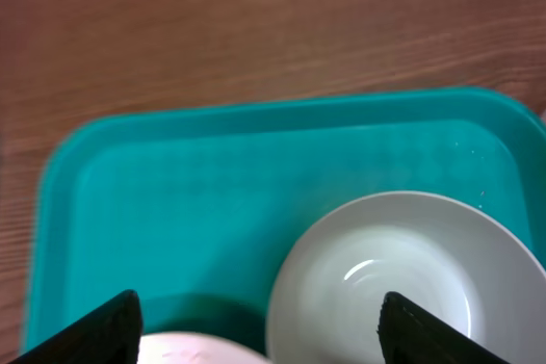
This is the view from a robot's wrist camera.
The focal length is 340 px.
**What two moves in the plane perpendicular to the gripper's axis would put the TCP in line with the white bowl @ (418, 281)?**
The alignment correction needed for the white bowl @ (418, 281) in the tool frame is 87 mm to the right and 53 mm down.

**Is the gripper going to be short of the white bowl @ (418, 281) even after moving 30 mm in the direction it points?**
yes

